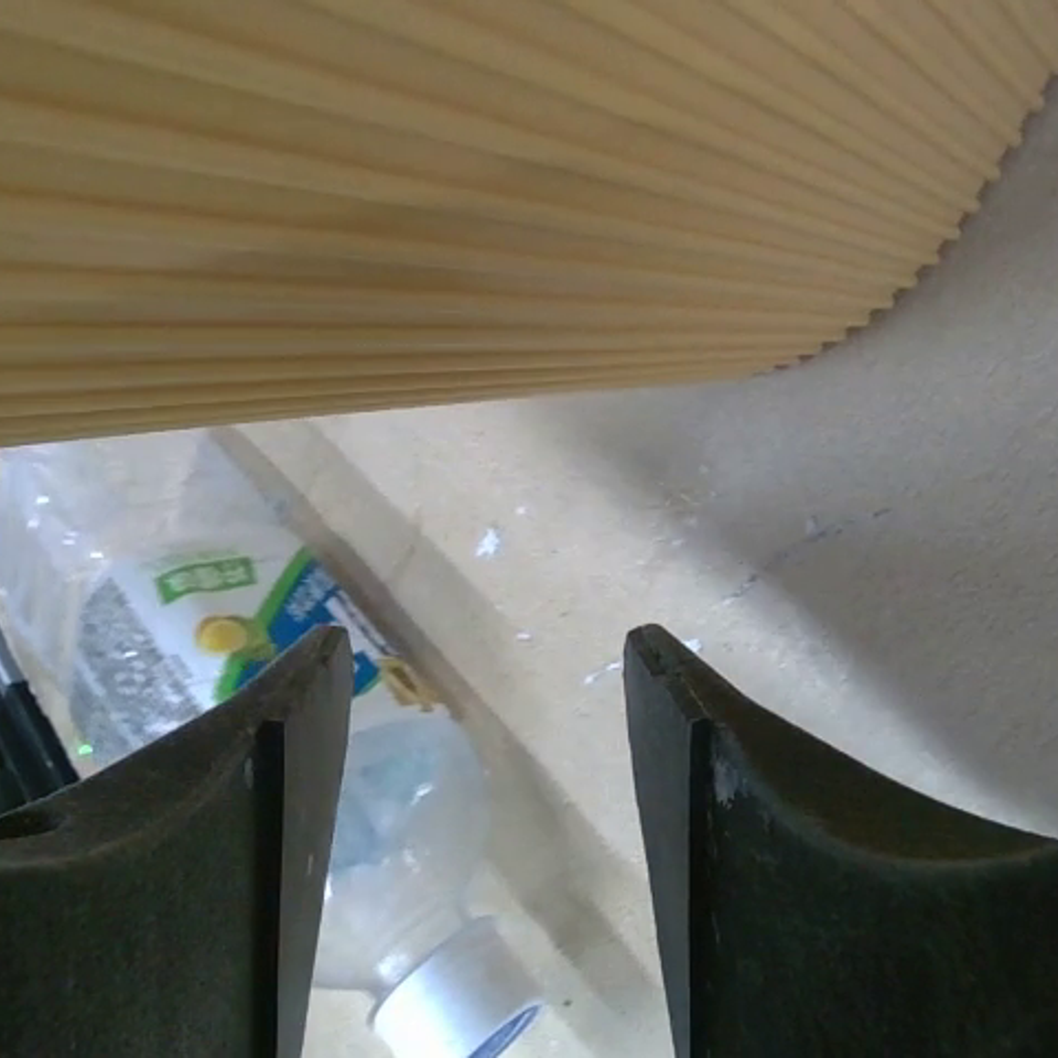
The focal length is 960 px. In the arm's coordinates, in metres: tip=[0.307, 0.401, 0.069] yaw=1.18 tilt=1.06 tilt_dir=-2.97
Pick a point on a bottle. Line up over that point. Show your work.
Bottle: at (157, 596)
Going straight down, the gripper lands at: (677, 609)
Gap right in the image ≈ -0.099 m
Gap up in the image ≈ -0.001 m
Image right, in the arm's axes = (cos(yaw), sin(yaw)) = (cos(1.18), sin(1.18)) = (0.381, 0.925)
Image up, in the arm's axes = (-sin(yaw), cos(yaw)) = (-0.925, 0.381)
Move = gap right × image right + gap up × image up = -0.099 × (0.381, 0.925) + (-0.001) × (-0.925, 0.381) = (-0.037, -0.092) m
Target = tip + move = (0.307, 0.401) + (-0.037, -0.092) = (0.270, 0.309) m
Distance to move = √((-0.037)² + (-0.092)²) = 0.099 m
Lined up before moving (within 0.02 m)? 0.099 ≥ 0.02, so no
